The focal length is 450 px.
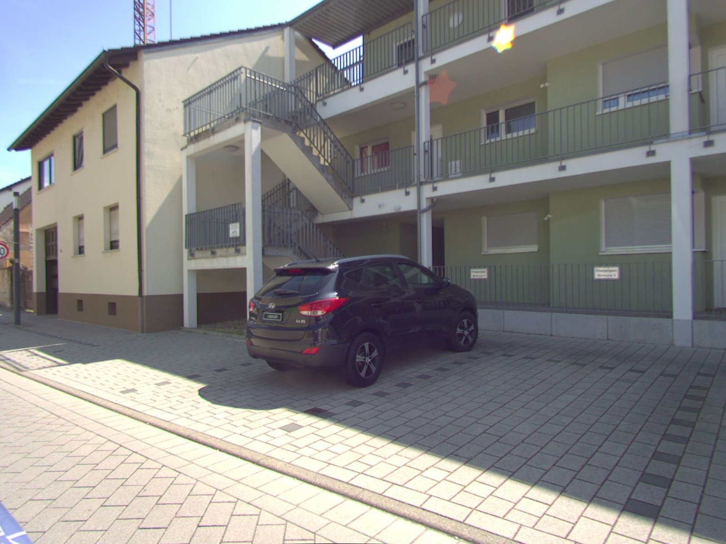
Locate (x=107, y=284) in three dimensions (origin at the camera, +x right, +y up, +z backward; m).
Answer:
(-7.76, -0.39, -13.31)

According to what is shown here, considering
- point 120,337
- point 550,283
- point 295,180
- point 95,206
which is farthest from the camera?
point 95,206

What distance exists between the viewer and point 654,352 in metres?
7.05

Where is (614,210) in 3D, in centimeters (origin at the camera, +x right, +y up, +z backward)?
(544, 130, -1014)

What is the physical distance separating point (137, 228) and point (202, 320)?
300cm

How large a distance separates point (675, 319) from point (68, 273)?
17766 mm

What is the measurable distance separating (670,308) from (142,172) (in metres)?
12.2

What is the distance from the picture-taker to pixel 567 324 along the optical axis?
358 inches

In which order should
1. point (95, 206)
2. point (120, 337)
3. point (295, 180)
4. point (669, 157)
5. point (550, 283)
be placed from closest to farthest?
point (669, 157) → point (120, 337) → point (550, 283) → point (295, 180) → point (95, 206)

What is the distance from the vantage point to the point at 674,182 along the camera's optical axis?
30.5ft

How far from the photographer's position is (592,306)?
9393 mm

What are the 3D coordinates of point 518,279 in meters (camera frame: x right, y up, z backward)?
(4.05, -0.18, -12.08)

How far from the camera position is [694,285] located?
25.6ft

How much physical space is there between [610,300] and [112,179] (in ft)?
44.0

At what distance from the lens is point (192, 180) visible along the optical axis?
11881 millimetres

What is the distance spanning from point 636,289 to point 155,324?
11367 millimetres

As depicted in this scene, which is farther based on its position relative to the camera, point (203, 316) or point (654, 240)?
point (203, 316)

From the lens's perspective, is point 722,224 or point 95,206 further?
point 95,206

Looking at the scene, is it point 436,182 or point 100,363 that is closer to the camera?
point 436,182

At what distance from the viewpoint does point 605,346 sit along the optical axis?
8192 millimetres

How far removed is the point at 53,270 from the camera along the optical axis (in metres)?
19.5

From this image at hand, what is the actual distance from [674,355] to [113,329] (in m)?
12.4

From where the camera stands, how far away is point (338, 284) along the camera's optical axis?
556 centimetres
